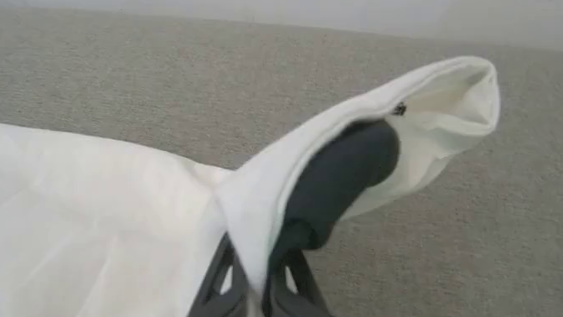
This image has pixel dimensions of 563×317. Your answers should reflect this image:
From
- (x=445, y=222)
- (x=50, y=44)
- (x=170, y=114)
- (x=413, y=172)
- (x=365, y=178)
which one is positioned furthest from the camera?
(x=50, y=44)

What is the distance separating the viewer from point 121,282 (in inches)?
8.44

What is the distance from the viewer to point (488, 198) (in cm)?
26.6

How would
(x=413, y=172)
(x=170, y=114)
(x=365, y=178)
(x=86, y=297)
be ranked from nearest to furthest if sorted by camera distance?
(x=365, y=178)
(x=413, y=172)
(x=86, y=297)
(x=170, y=114)

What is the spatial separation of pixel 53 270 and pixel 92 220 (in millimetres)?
35

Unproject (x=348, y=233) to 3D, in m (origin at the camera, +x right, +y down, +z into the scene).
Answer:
(0.039, 0.044, 0.244)

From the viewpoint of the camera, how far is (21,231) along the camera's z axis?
0.23 meters

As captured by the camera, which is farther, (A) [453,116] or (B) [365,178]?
(A) [453,116]

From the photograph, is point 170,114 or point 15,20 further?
point 15,20

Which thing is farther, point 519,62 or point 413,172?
point 519,62

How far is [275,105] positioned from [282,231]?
0.757 ft

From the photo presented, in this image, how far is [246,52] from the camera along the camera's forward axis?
1.215 ft

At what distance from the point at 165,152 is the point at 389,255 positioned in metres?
0.15

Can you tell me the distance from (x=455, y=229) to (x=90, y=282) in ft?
0.69

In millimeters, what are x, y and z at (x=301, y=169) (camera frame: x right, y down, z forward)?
(5, 3, 99)

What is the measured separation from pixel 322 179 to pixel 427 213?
17.6 cm

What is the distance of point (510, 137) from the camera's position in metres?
0.30

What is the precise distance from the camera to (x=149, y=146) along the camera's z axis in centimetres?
28.2

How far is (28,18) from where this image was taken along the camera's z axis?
1.343 ft

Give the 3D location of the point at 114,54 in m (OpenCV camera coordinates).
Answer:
(-0.145, -0.090, 0.359)

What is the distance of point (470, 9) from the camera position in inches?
19.02

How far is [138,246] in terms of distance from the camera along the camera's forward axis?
0.23 meters
